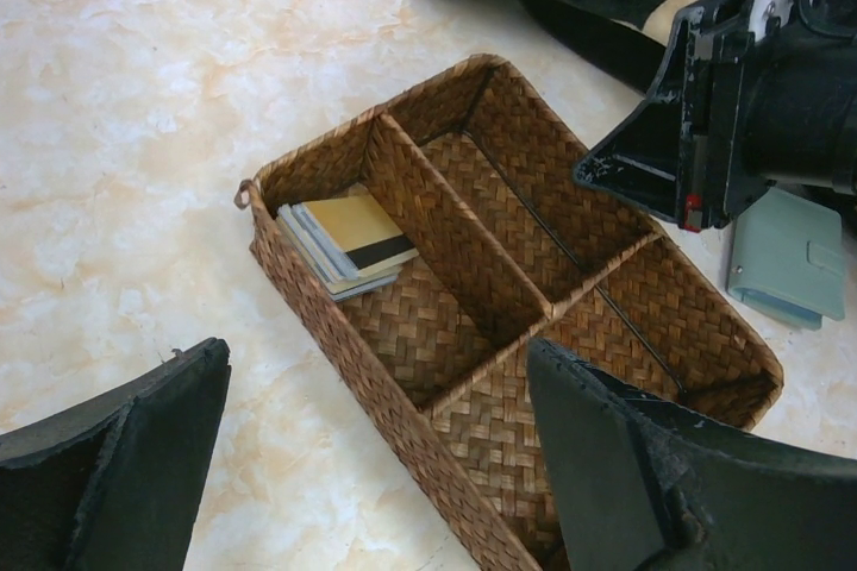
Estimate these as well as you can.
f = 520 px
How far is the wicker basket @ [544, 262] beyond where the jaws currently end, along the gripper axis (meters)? Around 0.167m.
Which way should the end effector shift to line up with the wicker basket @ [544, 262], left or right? Right.
